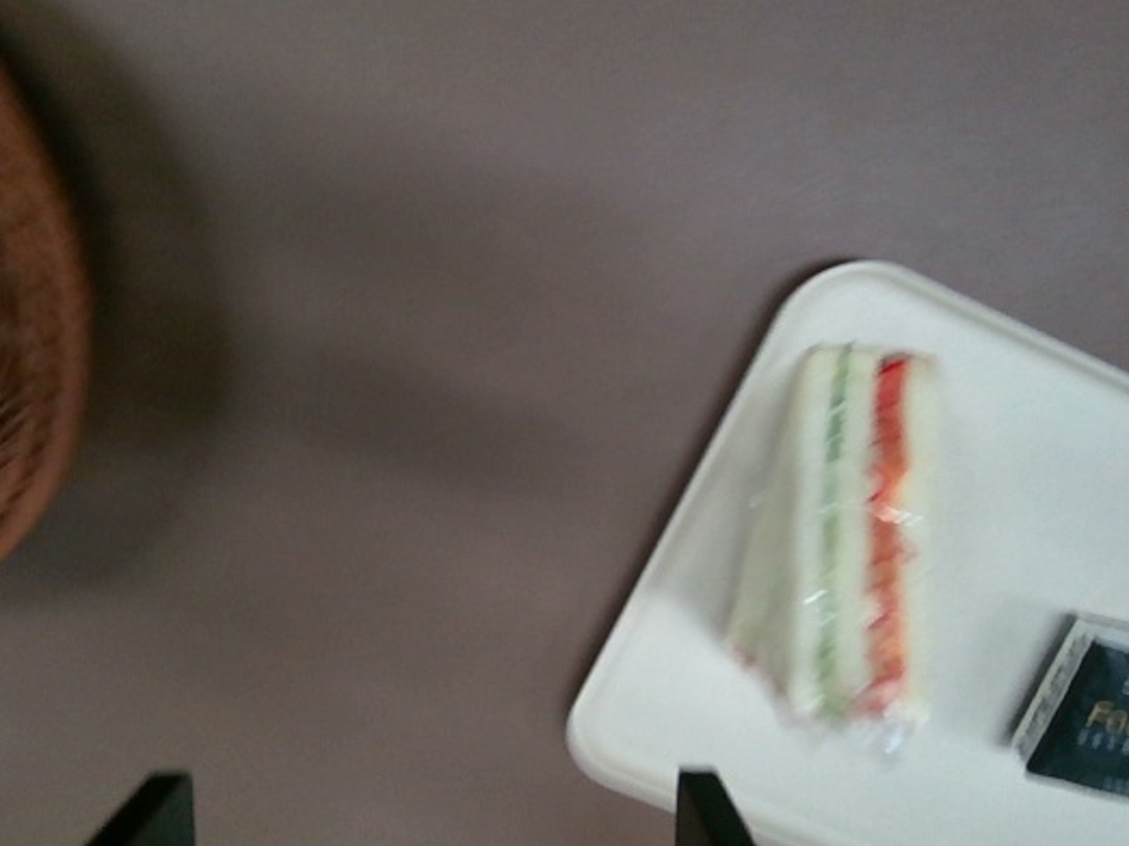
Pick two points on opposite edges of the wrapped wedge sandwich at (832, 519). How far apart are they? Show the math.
Physical span ≈ 14.8 cm
Edge pixels: (821, 726), (842, 346)
Apparent span = √((842 − 821)² + (726 − 346)²) = 381 px
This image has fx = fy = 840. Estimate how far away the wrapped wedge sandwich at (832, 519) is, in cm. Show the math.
Distance = focal length × physical span / apparent span = 840 × 14.8 / 381 = 32.6 cm
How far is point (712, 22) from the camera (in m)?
0.310
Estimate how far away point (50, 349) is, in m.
0.304
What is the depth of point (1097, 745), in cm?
37.7
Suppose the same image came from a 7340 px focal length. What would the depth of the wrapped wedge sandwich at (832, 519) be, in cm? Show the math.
Distance = focal length × physical span / apparent span = 7340 × 14.8 / 381 = 285.1 cm
